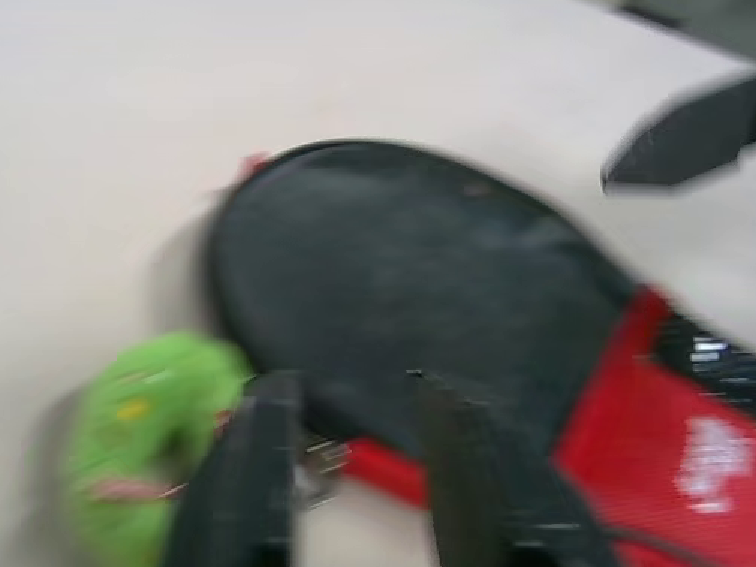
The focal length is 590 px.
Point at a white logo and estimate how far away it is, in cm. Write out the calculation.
Location: (719, 455)
Edge pixels: (683, 459), (749, 475)
Apparent size = sqrt((749 - 683)**2 + (475 - 459)**2) = 68 px
Physical size ~ 2.1 cm
Distance from the camera = focal length * physical size / apparent size = 590 * 2.1 / 68 = 18.2 cm
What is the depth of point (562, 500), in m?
0.071
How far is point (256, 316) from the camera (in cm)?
19.7
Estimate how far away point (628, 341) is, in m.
0.215
